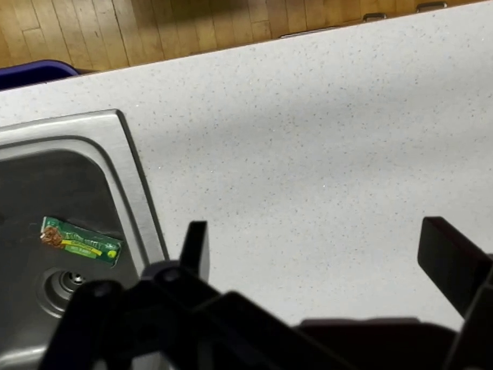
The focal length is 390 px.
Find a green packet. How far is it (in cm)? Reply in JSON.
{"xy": [63, 236], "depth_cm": 64.7}
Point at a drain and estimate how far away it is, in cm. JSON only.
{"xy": [61, 281], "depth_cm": 74.8}
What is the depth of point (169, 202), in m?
0.519
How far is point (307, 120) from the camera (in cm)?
48.9
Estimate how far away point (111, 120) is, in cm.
46.9
